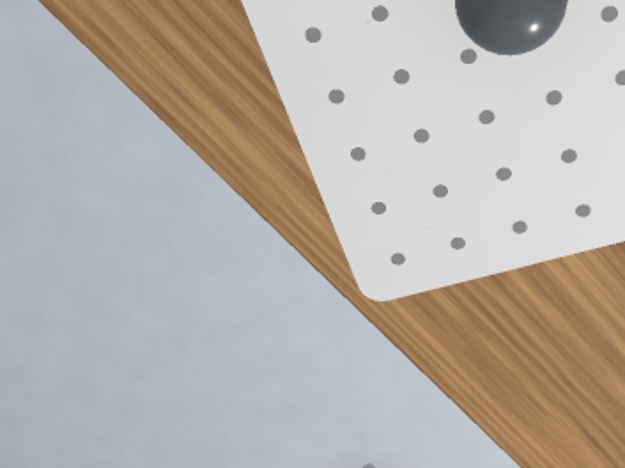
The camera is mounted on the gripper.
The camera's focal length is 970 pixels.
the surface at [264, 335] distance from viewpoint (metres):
1.5
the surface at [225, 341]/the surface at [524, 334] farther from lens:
surface at [225, 341]
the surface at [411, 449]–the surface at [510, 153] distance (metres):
1.3
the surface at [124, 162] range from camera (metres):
1.4
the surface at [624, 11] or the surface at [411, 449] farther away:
surface at [411, 449]
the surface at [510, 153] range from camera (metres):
0.4
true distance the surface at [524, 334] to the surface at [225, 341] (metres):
1.1
